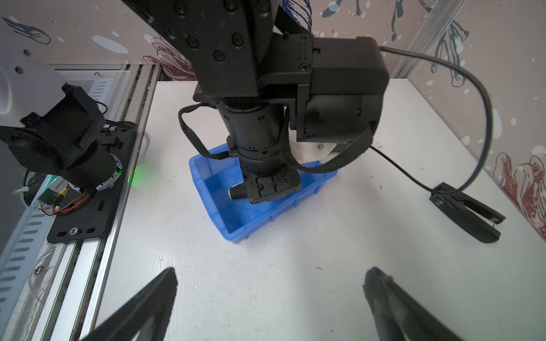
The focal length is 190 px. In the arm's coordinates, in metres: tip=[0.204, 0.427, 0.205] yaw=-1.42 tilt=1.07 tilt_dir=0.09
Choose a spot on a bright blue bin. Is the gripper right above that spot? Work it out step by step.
Bright blue bin: pixel (237, 217)
Going straight down, the gripper lands at: (252, 296)
Offset right in the picture ≈ -0.028 m
Offset up in the picture ≈ 0.101 m
Picture right, in the arm's axes = (cos(yaw), sin(yaw)) = (cos(-1.42), sin(-1.42)) = (0.150, -0.989)
Picture up, in the arm's axes = (-sin(yaw), cos(yaw)) = (0.989, 0.150)
Move = offset right × picture right + offset up × picture up = -0.028 × (0.150, -0.989) + 0.101 × (0.989, 0.150) = (0.096, 0.043) m
Goal = tip + move = (0.204, 0.427) + (0.096, 0.043) = (0.300, 0.470) m
Length of the move = √(0.096² + 0.043²) = 0.105 m
Lined up (within 0.02 m)? 0.105 ≥ 0.02, so no
